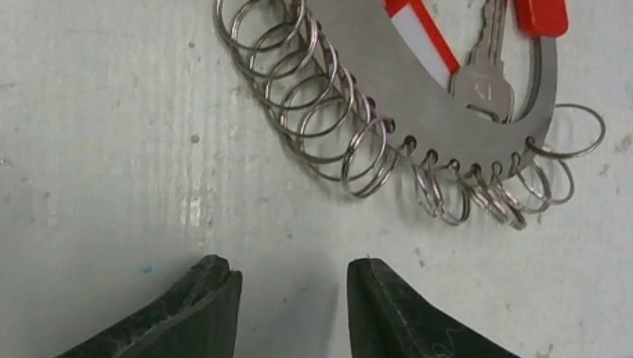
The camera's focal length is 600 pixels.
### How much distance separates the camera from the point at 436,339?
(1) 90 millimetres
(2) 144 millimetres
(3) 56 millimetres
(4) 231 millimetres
(1)

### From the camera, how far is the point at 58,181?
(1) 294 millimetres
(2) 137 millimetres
(2)

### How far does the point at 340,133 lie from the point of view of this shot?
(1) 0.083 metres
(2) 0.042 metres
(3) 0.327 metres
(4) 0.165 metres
(4)

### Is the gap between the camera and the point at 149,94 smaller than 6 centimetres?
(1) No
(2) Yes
(1)

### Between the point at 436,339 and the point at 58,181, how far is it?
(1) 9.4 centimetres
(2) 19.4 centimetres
(1)

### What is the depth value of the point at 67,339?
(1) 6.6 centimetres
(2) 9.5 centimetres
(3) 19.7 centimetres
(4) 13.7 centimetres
(4)

